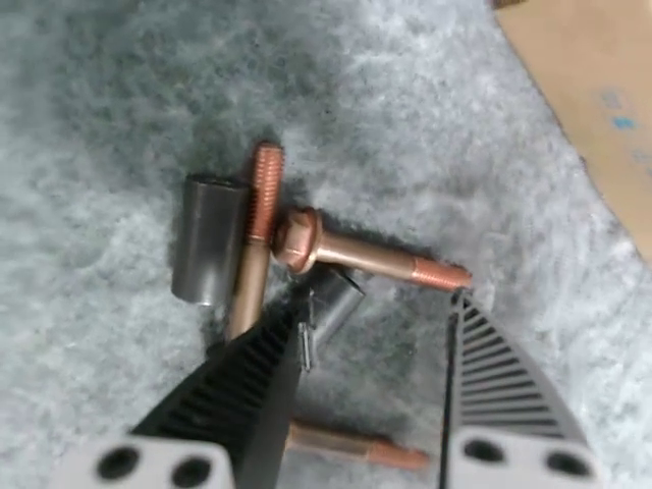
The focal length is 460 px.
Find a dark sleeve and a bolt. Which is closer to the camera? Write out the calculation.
Dark sleeve: pixel (210, 238), depth ≈ 12.6 cm
Bolt: pixel (371, 261), depth ≈ 14.8 cm
Depths: 12.6 < 14.8
Closer to the camera: dark sleeve
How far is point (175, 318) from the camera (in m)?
0.140
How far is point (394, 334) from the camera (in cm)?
16.5
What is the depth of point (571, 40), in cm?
13.0
